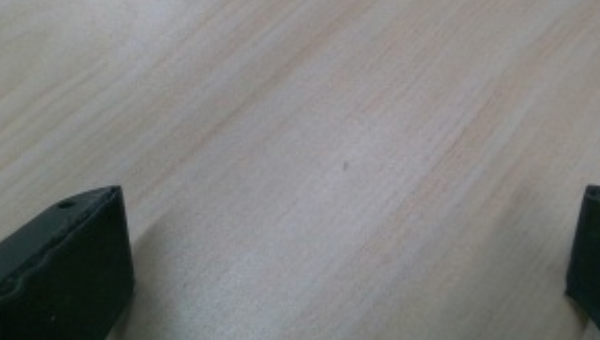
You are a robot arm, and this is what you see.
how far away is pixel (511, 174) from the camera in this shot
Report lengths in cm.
Approx. 11.1 cm.
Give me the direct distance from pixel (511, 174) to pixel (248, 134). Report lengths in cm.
Approx. 6.7 cm.
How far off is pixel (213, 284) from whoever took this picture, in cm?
Approx. 10.0 cm.
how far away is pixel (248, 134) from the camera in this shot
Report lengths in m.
Approx. 0.118 m.
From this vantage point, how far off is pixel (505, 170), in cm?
Approx. 11.2 cm.
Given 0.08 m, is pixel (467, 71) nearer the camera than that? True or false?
False.
